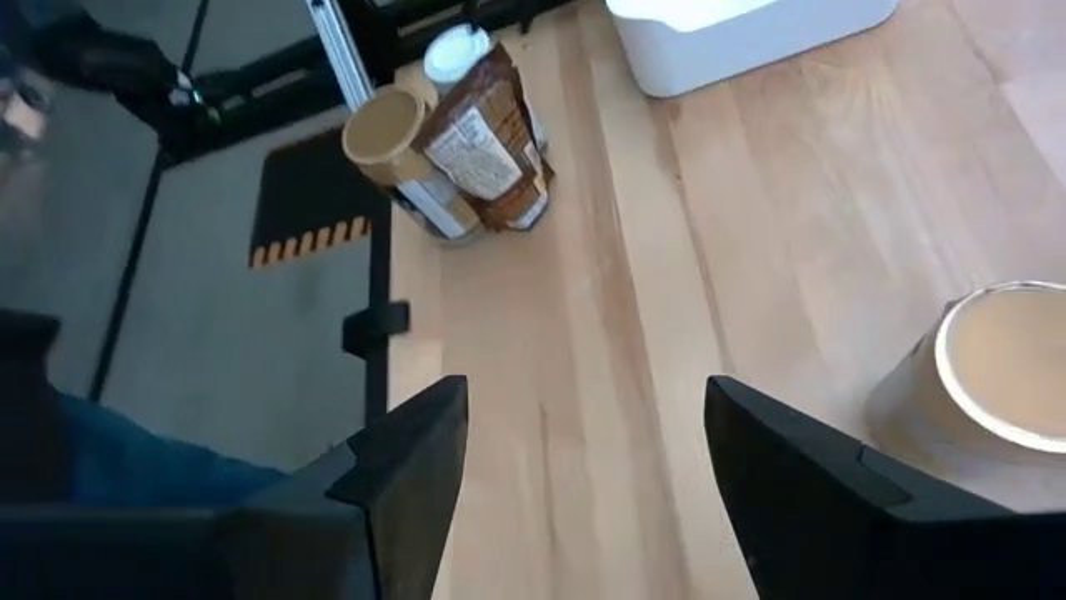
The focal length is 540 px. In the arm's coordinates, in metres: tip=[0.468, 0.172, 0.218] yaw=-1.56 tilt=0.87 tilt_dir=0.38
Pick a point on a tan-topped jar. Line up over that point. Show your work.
Tan-topped jar: pixel (1000, 367)
Spot straight below the gripper: (713, 492)
Offset right in the picture ≈ 0.107 m
Offset up in the picture ≈ 0.026 m
Picture right, in the arm's axes = (cos(yaw), sin(yaw)) = (cos(-1.56), sin(-1.56)) = (0.011, -1.000)
Picture up, in the arm's axes = (-sin(yaw), cos(yaw)) = (1.000, 0.011)
Move = offset right * picture right + offset up * picture up = 0.107 * (0.011, -1.000) + 0.026 * (1.000, 0.011) = (0.027, -0.107) m
New position = tip + move = (0.468, 0.172) + (0.027, -0.107) = (0.495, 0.065) m
Distance to move = sqrt(0.027^2 + (-0.107)^2) = 0.110 m
Lined up before the move (within 0.02 m)? 0.110 >= 0.02, so no
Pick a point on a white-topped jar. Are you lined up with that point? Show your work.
White-topped jar: pixel (453, 49)
Spot straight below the gripper: (713, 492)
Offset right in the picture ≈ -0.107 m
Offset up in the picture ≈ 0.252 m
Picture right, in the arm's axes = (cos(yaw), sin(yaw)) = (cos(-1.56), sin(-1.56)) = (0.011, -1.000)
Picture up, in the arm's axes = (-sin(yaw), cos(yaw)) = (1.000, 0.011)
Move = offset right * picture right + offset up * picture up = -0.107 * (0.011, -1.000) + 0.252 * (1.000, 0.011) = (0.251, 0.110) m
New position = tip + move = (0.468, 0.172) + (0.251, 0.110) = (0.719, 0.282) m
Distance to move = sqrt(0.251^2 + 0.110^2) = 0.274 m
Lined up (within 0.02 m)? 0.274 >= 0.02, so no
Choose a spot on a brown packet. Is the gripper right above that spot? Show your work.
Brown packet: pixel (483, 135)
Spot straight below the gripper: (713, 492)
Offset right in the picture ≈ -0.095 m
Offset up in the picture ≈ 0.197 m
Picture right, in the arm's axes = (cos(yaw), sin(yaw)) = (cos(-1.56), sin(-1.56)) = (0.011, -1.000)
Picture up, in the arm's axes = (-sin(yaw), cos(yaw)) = (1.000, 0.011)
Move = offset right * picture right + offset up * picture up = -0.095 * (0.011, -1.000) + 0.197 * (1.000, 0.011) = (0.196, 0.097) m
New position = tip + move = (0.468, 0.172) + (0.196, 0.097) = (0.664, 0.269) m
Distance to move = sqrt(0.196^2 + 0.097^2) = 0.219 m
Lined up (within 0.02 m)? 0.219 >= 0.02, so no
